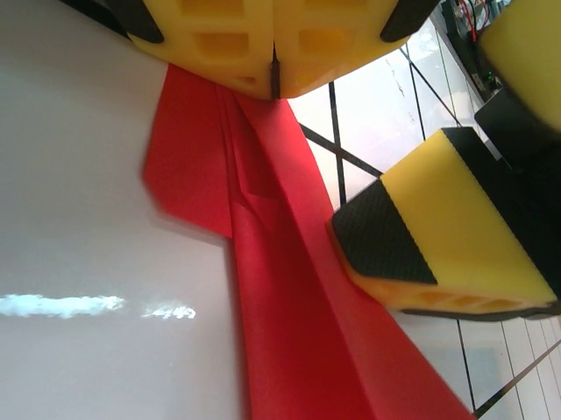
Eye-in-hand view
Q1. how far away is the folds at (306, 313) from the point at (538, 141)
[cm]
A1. 8.9

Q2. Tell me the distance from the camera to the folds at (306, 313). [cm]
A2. 7.5

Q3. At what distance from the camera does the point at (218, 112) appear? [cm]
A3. 7.7

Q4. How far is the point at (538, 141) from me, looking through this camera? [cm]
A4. 10.4

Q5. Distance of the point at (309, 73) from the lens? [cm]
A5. 7.6

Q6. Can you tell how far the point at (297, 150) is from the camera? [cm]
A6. 9.2

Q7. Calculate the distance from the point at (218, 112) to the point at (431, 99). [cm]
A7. 20.9

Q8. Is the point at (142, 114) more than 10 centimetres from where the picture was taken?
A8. no

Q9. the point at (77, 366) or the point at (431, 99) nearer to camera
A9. point at (77, 366)

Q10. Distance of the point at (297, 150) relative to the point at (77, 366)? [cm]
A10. 6.6

